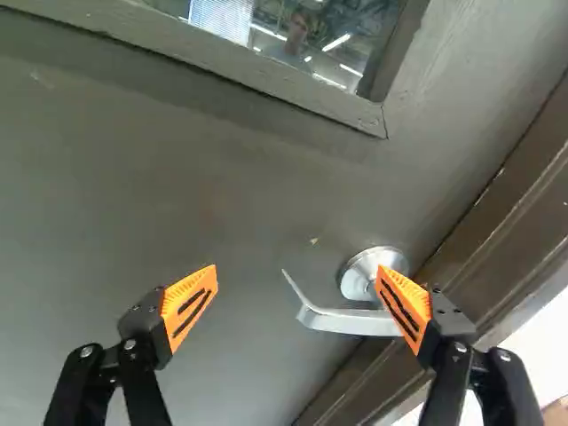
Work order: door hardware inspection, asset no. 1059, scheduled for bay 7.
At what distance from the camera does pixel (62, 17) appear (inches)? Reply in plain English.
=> I'd estimate 4.6 inches.
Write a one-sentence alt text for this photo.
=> A gripper with two orange fingertips is held in front of a dark grey door with a lever handle and a window.
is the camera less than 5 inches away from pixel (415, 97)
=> no
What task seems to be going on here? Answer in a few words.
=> Reaching to open a door
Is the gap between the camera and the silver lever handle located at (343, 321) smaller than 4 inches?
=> no
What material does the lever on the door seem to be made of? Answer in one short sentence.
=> It seems to be made of silver-coloured metal.
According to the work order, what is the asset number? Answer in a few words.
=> Asset no. 1059
